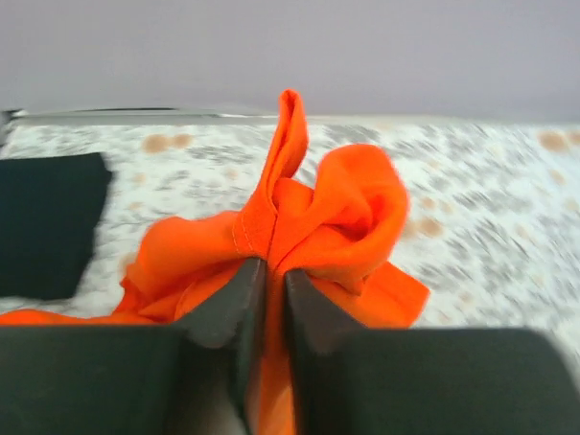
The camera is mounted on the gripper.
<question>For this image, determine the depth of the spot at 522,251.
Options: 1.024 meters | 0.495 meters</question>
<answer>0.495 meters</answer>
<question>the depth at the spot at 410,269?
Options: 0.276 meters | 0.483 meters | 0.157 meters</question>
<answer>0.483 meters</answer>
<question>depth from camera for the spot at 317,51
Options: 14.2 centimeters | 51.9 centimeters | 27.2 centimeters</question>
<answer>51.9 centimeters</answer>
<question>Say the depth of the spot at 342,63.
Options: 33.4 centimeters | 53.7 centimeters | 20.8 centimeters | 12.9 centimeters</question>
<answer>53.7 centimeters</answer>
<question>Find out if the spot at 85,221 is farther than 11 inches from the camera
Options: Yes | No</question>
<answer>Yes</answer>
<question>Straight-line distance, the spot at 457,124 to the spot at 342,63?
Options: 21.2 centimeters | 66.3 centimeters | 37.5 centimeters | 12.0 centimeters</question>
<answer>21.2 centimeters</answer>
